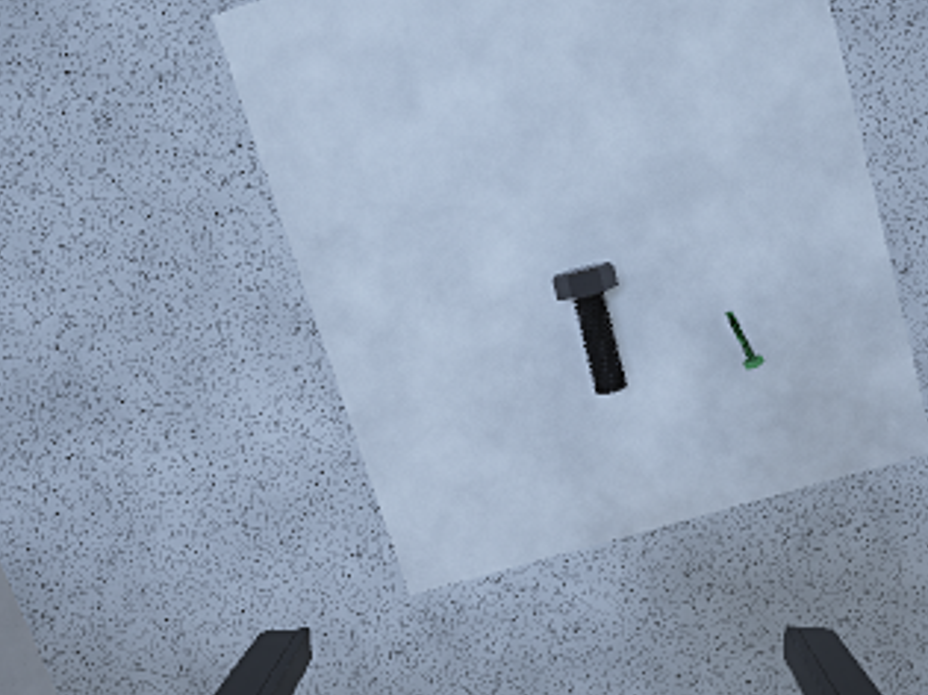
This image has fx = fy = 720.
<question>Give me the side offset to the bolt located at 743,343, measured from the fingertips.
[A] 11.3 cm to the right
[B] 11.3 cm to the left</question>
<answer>A</answer>
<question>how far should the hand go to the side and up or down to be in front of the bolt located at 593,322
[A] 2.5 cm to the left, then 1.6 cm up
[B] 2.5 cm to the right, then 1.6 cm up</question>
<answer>B</answer>
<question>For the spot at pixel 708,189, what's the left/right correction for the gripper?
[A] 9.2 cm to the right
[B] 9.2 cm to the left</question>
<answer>A</answer>
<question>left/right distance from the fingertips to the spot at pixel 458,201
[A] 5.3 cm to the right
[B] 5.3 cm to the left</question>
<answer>B</answer>
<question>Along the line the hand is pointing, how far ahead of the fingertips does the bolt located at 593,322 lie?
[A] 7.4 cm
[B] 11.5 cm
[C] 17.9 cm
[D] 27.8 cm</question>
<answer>D</answer>
